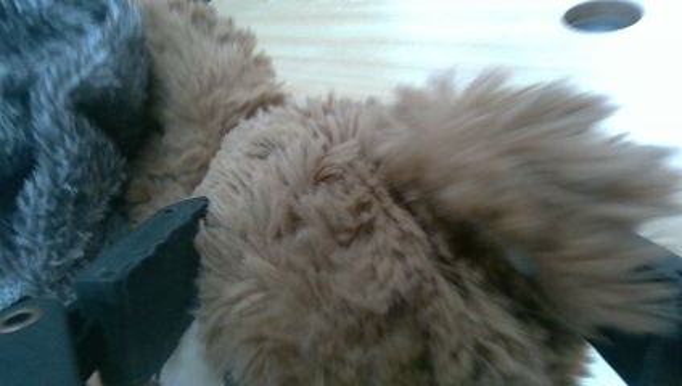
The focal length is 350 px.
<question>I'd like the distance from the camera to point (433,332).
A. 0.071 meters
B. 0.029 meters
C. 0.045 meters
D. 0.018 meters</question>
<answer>A. 0.071 meters</answer>
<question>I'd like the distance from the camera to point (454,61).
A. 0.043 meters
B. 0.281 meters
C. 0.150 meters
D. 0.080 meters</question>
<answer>B. 0.281 meters</answer>
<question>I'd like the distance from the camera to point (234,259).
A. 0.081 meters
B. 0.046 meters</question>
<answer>A. 0.081 meters</answer>
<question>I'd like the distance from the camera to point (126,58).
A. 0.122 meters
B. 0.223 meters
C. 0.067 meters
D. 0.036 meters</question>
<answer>A. 0.122 meters</answer>
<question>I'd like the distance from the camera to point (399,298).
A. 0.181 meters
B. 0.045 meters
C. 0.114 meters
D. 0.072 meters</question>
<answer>D. 0.072 meters</answer>
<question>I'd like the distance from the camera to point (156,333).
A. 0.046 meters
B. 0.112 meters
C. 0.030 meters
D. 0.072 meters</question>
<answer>D. 0.072 meters</answer>
